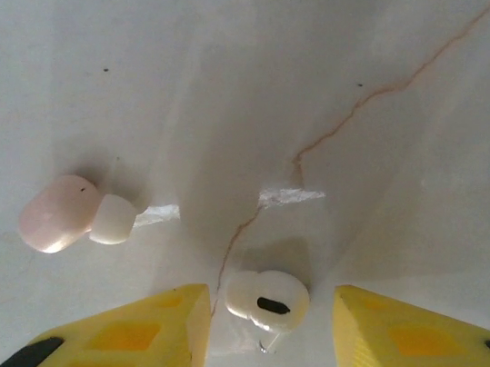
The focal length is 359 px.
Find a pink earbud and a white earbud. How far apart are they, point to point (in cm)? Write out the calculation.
Pink earbud: pixel (55, 215), depth ≈ 8.1 cm
White earbud: pixel (268, 301), depth ≈ 8.7 cm
Difference across the image ≈ 5.3 cm
Depth difference = 8.7 − 8.1 = 0.6 cm
Distance = √(difference across the image² + depth difference²) = √(5.3² + 0.6²) = 5.3 cm
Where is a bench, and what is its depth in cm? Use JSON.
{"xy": [405, 163], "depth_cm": 7.7}
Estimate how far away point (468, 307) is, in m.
0.098
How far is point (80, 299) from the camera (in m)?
0.113
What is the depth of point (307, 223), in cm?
8.8
